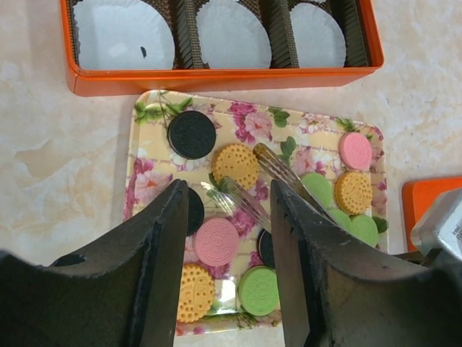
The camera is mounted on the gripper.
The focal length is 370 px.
In camera coordinates, the floral tray has a depth of 0.416 meters.
To fit around the black cookie at (190, 133), the fingers should spread 0.046 meters.
The pink cookie at (215, 236) sits 0.347 meters from the camera.
The estimated width of the pink cookie at (215, 236) is 0.043 meters.
The Euclidean distance from the black cookie at (190, 133) to the floral tray at (302, 135) measures 0.134 meters.
The photo places the orange cookie at (198, 282) at a depth of 0.331 meters.
